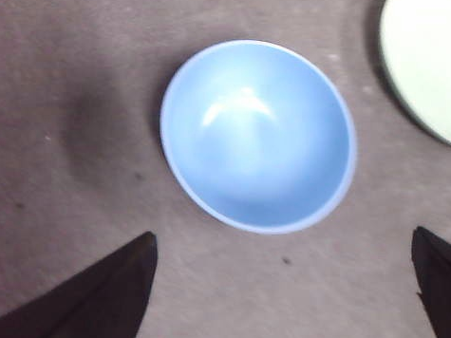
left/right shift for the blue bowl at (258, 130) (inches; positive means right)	-1
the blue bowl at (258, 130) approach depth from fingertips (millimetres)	216
